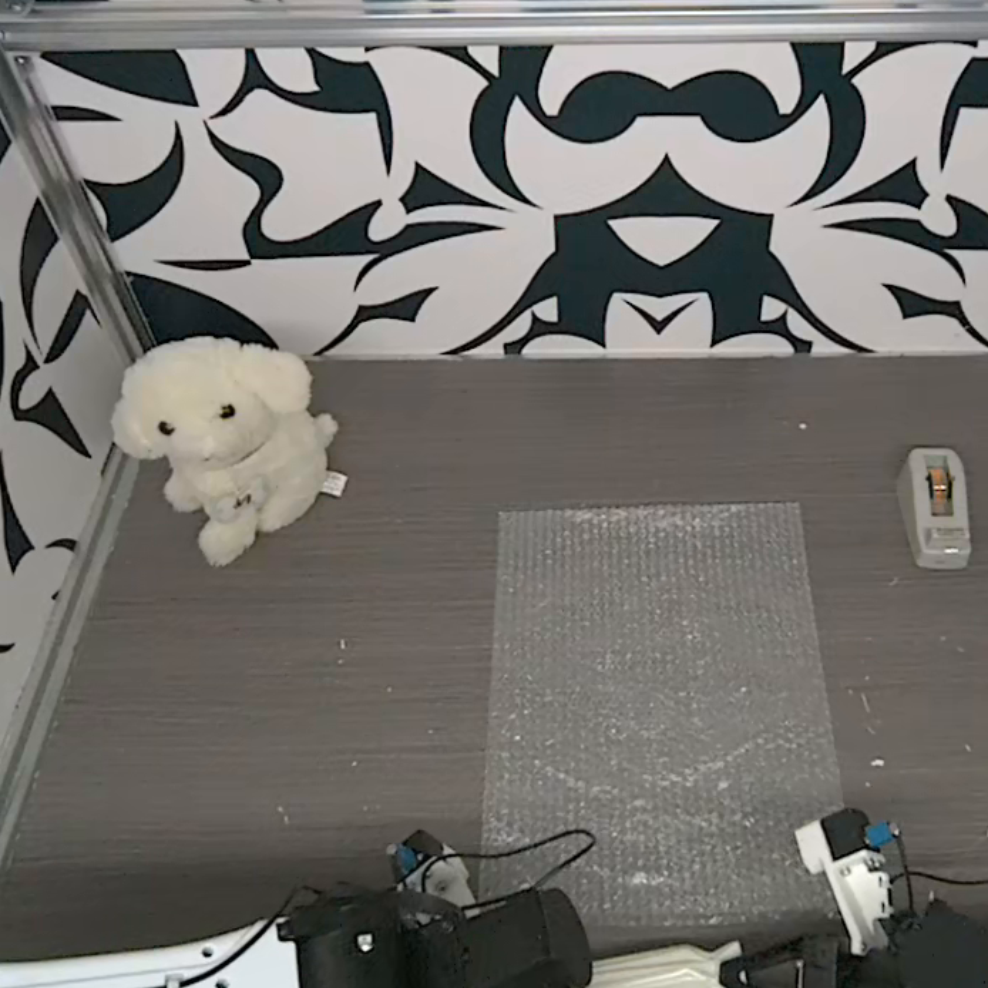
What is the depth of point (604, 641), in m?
1.00
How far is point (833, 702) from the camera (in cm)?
96.3
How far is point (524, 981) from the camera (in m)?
0.58
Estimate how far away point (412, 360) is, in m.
1.24
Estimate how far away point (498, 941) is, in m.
0.59
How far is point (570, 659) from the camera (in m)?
0.99
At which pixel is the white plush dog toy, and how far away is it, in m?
(251, 452), 0.989 m
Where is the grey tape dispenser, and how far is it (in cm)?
(937, 486), 105.5 cm
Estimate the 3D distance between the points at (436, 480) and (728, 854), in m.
0.47
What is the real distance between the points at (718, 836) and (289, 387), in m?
0.54
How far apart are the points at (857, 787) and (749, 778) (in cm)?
9.7
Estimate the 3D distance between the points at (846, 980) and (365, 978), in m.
0.31
